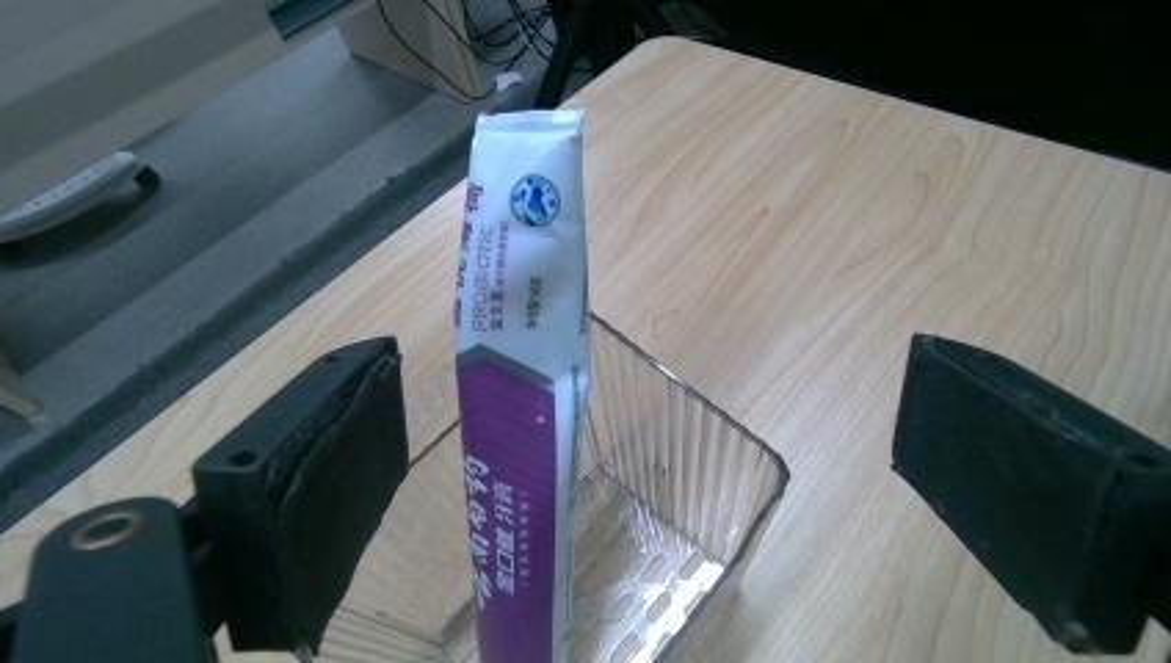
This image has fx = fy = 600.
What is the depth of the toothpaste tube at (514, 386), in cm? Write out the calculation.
Real span ~ 3.5 cm
Edge pixels: (459, 386), (586, 386)
Span in the image = 586 - 459 = 127 px
Distance from the camera = focal length * real span / span in the image = 600 * 3.5 / 127 = 16.5 cm
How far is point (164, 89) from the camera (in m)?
1.06
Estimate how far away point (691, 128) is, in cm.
40.4
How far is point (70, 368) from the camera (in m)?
1.20
